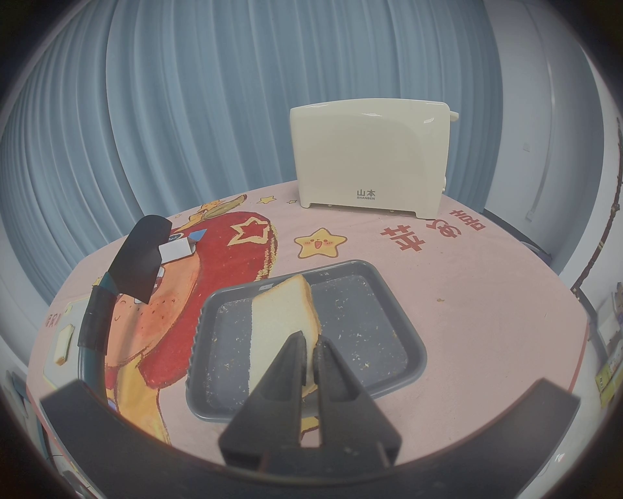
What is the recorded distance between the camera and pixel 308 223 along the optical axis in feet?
0.81

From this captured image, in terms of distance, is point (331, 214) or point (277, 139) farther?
point (277, 139)

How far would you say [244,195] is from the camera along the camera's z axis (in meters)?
0.41

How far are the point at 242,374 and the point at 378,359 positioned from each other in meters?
0.09

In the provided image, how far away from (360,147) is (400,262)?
0.15 meters

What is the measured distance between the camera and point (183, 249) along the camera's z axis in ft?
0.70

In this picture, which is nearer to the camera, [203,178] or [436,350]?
[436,350]

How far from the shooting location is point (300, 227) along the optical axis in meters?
0.24

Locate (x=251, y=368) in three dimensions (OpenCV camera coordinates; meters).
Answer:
(-0.039, 0.079, 0.094)

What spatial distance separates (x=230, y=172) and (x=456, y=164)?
1.68 metres

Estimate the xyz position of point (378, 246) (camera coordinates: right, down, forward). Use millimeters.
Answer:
(78, -4, 187)

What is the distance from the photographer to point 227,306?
140 millimetres

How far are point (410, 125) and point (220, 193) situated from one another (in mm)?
931

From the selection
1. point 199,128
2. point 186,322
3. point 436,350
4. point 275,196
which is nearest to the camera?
point 436,350

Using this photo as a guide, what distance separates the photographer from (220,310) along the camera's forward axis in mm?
137

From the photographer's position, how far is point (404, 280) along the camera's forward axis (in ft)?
0.48

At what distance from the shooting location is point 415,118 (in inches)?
5.84

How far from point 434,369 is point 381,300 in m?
0.07

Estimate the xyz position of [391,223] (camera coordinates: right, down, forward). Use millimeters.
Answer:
(112, -36, 221)

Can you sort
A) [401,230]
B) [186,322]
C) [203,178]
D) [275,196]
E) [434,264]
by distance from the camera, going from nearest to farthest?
[186,322]
[434,264]
[401,230]
[275,196]
[203,178]

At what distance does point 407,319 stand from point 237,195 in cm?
44.8

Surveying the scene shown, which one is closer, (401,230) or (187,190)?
(401,230)

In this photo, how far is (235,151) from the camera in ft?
2.37
